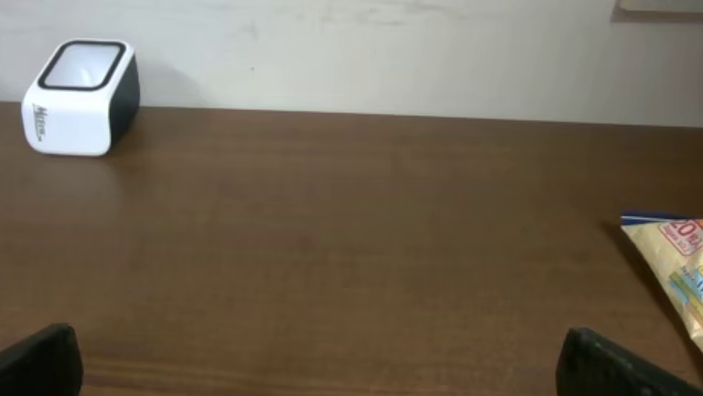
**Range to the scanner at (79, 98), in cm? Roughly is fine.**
Around 47 cm.

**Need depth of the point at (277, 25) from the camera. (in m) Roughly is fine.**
Looks like 0.57 m.

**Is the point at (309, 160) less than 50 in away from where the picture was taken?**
yes

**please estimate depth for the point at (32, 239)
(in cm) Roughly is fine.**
The depth is 38 cm.

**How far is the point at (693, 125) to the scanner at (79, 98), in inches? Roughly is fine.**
Just about 29 in.

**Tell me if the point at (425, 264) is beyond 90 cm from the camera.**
no

